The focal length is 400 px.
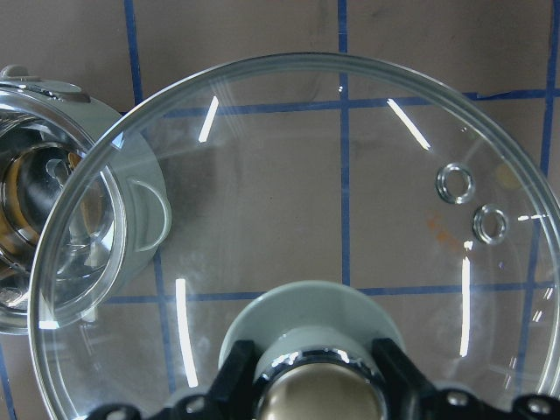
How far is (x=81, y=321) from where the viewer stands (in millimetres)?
208

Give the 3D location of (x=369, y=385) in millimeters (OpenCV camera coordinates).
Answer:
(25, 53, 121)

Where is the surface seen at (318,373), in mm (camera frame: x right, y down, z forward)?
(10, 50, 121)

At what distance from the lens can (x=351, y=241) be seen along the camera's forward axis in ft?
1.675

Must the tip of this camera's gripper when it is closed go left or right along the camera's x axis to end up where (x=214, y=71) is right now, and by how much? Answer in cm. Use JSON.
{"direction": "left", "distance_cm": 4.0}

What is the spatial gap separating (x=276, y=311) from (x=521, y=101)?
45.5cm

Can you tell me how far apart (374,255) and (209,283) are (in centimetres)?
20.9

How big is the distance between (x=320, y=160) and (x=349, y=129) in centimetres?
5.0

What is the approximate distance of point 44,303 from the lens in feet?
0.588

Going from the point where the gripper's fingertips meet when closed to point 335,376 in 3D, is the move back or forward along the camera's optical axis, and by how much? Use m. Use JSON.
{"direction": "back", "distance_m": 0.039}

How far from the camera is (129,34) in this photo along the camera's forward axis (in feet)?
1.535

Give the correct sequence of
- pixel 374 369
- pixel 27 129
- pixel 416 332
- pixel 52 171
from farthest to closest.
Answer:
pixel 416 332 → pixel 52 171 → pixel 27 129 → pixel 374 369

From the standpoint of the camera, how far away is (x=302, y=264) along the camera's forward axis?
515mm

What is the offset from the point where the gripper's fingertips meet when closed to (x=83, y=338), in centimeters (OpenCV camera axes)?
(-11.0, 0.4, 3.9)

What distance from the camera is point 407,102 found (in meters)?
0.177

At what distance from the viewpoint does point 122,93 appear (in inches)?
19.01

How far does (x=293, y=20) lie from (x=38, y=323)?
404mm

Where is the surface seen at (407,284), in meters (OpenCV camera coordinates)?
(0.156, 0.099, 0.518)

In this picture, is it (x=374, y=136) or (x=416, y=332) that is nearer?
(x=374, y=136)

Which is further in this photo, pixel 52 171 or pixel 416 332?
pixel 416 332

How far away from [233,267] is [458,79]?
1.145 feet

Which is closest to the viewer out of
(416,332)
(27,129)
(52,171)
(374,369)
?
(374,369)

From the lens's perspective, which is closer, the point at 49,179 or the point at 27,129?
the point at 27,129

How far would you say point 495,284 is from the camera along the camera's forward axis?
1.540 ft

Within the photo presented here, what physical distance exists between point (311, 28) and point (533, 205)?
36.0 cm

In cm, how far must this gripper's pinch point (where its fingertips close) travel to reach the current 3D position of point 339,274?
36.5

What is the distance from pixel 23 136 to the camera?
44.0 centimetres
